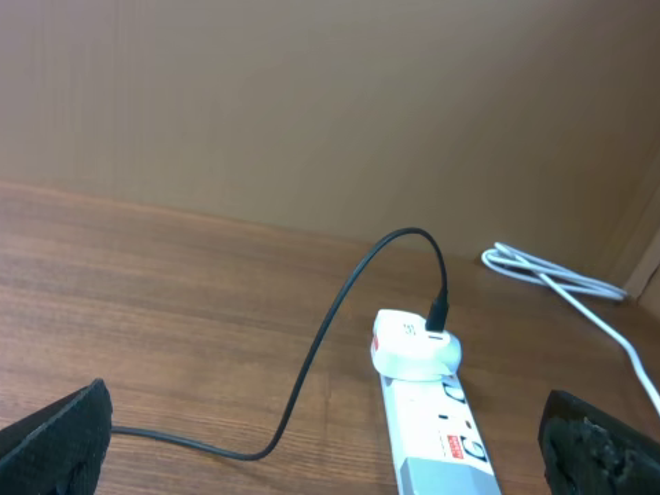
[request] Could you check which is nearer to the camera, point [101, 171] or point [17, 333]?
1: point [17, 333]
2: point [101, 171]
[reply] 1
[request] Could you check which is nearer to the camera, point [194, 267] or point [102, 426]?
1: point [194, 267]
2: point [102, 426]
[reply] 2
[request] Could you check which is nearer to the camera, point [147, 294] or point [469, 316]?
1: point [147, 294]
2: point [469, 316]
[reply] 1
[request] What's the depth of point [162, 282] in this frame?
1: 0.452m
2: 0.249m
[reply] 1
